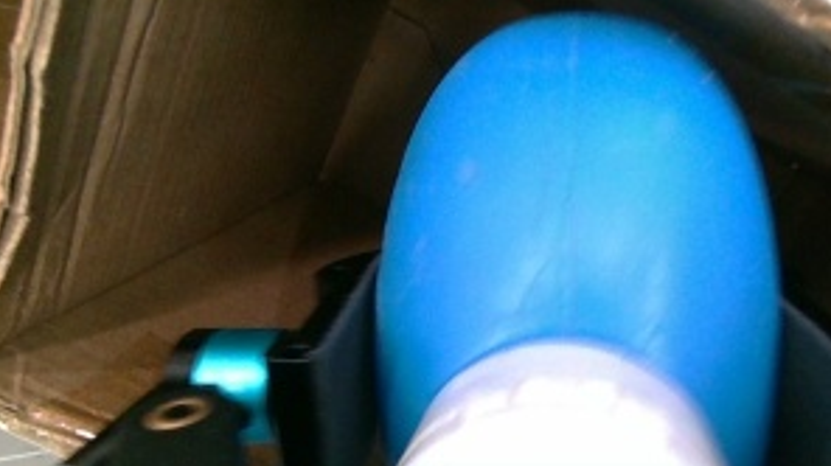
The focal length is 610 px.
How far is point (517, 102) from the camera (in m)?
0.084
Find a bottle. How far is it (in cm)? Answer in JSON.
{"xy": [579, 298], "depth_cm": 7.5}
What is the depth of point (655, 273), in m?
0.077
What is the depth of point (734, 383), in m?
0.078
